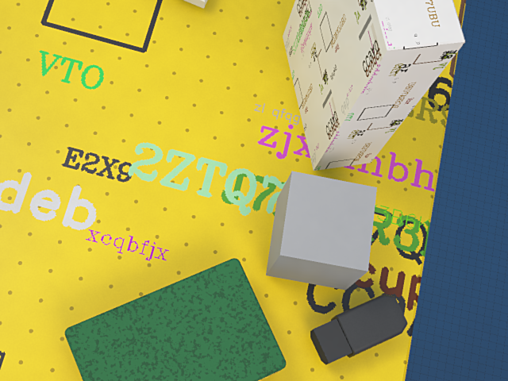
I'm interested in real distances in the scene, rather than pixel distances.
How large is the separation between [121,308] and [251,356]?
7.4cm

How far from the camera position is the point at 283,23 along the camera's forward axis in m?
0.55

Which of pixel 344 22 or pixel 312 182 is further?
pixel 312 182

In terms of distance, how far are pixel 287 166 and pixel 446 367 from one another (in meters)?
0.91

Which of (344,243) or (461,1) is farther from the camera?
(461,1)

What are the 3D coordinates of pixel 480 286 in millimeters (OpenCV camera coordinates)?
(375, 158, 1376)

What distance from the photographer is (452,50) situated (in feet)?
1.26

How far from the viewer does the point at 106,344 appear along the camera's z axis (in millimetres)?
441

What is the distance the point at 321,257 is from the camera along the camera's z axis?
45.0cm

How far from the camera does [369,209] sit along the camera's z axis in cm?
46.3

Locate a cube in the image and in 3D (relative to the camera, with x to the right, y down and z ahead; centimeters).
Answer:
[321,231], at (3.7, 2.2, 45.5)

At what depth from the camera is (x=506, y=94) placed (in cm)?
150.1

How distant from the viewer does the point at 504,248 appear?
140.4cm

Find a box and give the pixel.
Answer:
[364,70]

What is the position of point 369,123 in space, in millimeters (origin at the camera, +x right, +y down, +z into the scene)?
(63, -37, 456)

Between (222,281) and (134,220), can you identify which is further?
(134,220)

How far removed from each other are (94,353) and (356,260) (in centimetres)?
14.8

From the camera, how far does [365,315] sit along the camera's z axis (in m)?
0.48

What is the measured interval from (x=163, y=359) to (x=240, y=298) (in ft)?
0.17
